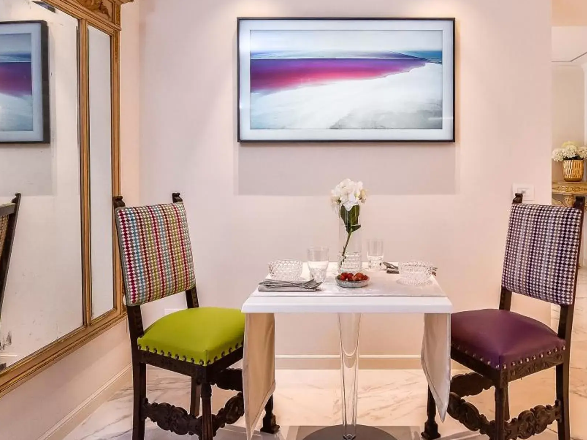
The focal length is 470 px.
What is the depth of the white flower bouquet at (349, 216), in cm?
198.9
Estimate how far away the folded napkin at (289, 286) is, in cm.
192.0
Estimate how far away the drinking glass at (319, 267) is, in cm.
219.7
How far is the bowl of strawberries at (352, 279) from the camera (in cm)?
195.5
